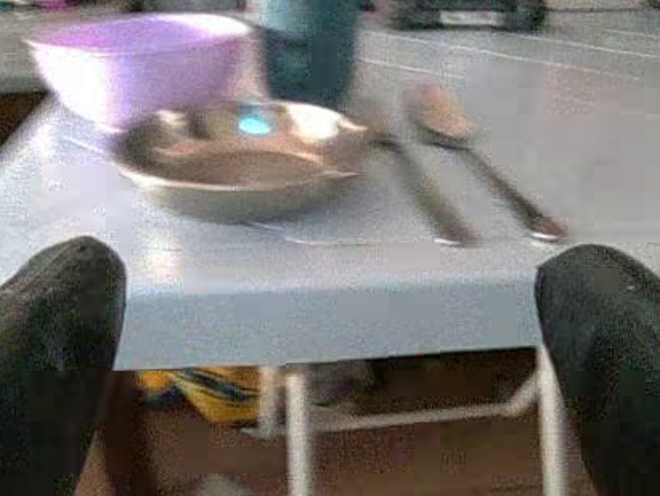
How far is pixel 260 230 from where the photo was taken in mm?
312

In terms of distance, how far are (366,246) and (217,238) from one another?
7.0cm

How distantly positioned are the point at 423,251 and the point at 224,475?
0.856 m

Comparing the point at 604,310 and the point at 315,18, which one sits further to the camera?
the point at 315,18

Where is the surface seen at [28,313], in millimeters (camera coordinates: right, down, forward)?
(-35, 7, 73)

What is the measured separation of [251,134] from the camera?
0.397m

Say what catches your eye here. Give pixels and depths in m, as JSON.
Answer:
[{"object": "spoon", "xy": [472, 156], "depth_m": 0.405}]

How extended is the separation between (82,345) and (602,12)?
89.8 cm

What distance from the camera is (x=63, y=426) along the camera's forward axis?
0.245 feet

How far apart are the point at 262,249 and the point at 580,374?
0.215 m

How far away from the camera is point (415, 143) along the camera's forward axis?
423mm

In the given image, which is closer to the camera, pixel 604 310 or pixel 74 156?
pixel 604 310

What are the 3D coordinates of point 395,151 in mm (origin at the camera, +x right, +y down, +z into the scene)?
(40, -60, 407)

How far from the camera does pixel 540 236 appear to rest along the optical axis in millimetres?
309

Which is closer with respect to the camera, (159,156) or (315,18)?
(159,156)

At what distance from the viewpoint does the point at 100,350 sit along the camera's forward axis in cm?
8.7

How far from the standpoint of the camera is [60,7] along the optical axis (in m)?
0.890

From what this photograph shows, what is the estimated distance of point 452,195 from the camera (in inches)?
13.87
